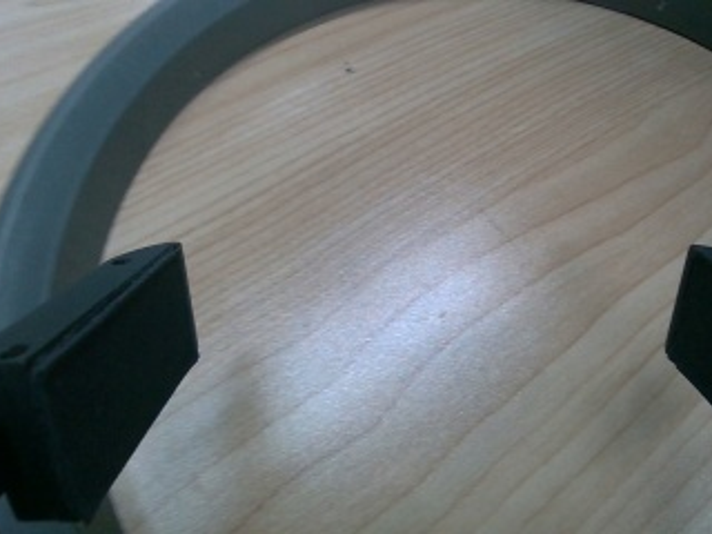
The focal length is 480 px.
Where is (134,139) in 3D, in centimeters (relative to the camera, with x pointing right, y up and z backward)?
(-6.2, 3.6, -14.2)

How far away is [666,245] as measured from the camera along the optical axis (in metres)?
0.128

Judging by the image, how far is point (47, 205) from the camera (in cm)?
11.8

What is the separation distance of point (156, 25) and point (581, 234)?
0.136 meters

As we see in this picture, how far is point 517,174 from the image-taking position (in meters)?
0.141

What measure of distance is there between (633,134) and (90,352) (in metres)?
0.155

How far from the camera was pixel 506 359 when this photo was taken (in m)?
0.117

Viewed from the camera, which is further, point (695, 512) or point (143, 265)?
point (695, 512)

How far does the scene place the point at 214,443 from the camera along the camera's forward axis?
112 millimetres

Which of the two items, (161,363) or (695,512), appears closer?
(161,363)

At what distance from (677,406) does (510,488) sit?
0.152ft

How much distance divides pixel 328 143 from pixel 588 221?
0.080 meters

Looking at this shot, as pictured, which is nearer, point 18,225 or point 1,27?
point 18,225

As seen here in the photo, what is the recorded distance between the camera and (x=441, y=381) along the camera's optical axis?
11.6 centimetres

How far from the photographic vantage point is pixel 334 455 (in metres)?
0.110

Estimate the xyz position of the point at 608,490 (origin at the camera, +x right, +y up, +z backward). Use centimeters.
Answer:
(5.7, -5.0, -10.3)

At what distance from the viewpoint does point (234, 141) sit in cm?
15.1
